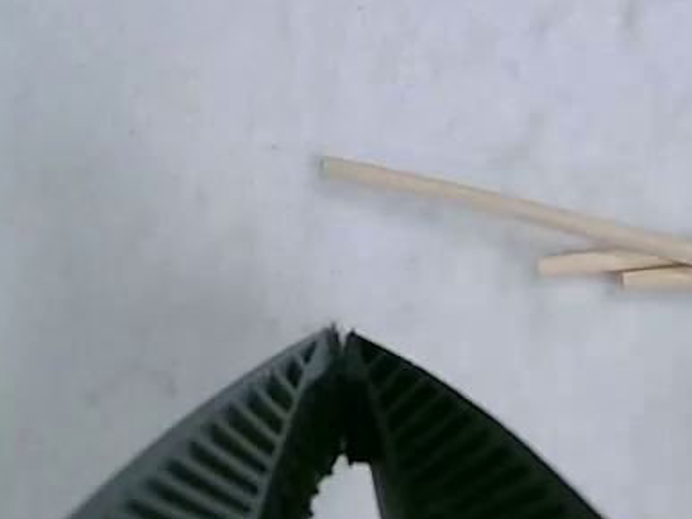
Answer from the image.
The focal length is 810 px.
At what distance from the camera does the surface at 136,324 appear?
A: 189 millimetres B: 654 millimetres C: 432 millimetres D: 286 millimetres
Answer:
A
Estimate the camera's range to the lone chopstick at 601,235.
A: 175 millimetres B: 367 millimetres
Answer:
A
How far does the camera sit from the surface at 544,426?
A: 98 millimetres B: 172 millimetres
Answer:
B
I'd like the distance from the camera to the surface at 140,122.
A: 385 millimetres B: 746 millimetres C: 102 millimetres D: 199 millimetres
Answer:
D
